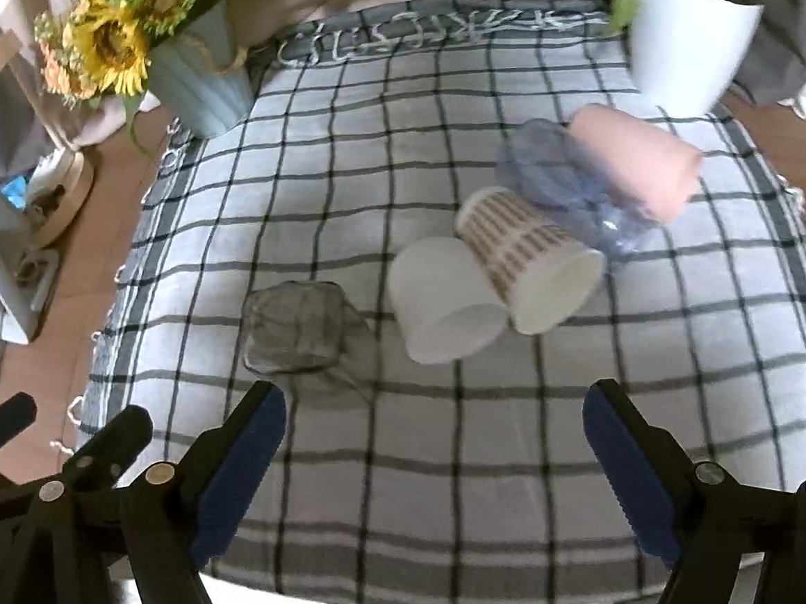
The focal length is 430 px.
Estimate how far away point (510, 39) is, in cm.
47.4
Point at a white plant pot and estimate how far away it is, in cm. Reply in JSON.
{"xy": [691, 40], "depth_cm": 30.2}
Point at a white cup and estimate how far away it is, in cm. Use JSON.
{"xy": [448, 310], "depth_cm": 23.9}
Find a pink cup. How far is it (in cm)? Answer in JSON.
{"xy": [645, 160], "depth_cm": 28.0}
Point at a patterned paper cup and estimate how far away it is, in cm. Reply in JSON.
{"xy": [537, 266], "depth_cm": 24.6}
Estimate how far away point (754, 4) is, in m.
0.254
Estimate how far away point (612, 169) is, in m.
0.289
